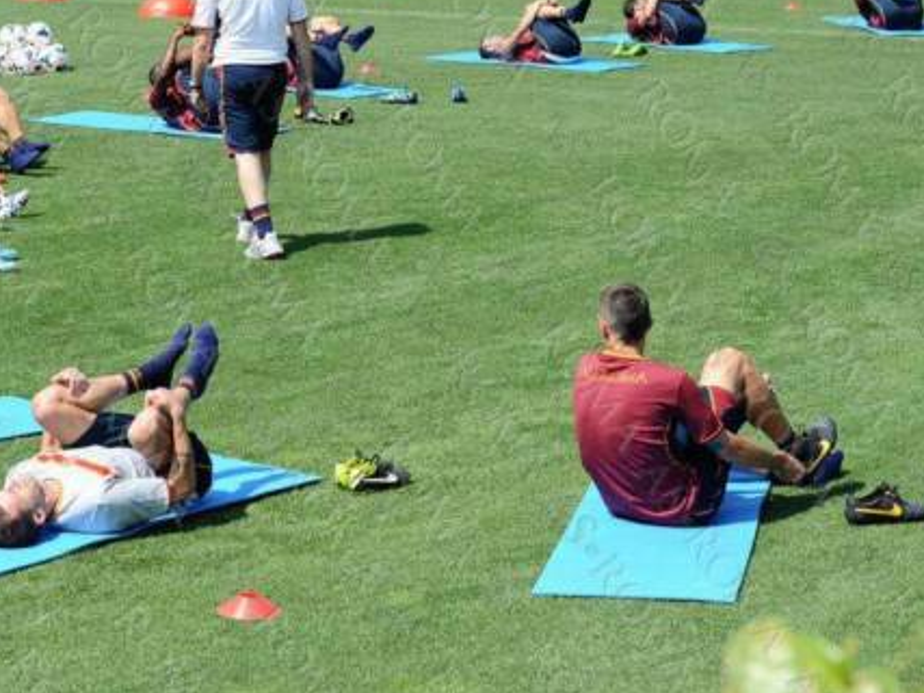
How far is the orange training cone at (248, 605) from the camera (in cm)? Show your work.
Edges: (216, 609), (280, 609)
Real size ≈ 22.0 cm
Size in the image = 280 - 216 = 64 px
Focal length ≈ 2120 px
Depth = focal length · real size / size in the image = 2120 · 22.0 / 64 = 728.8 cm
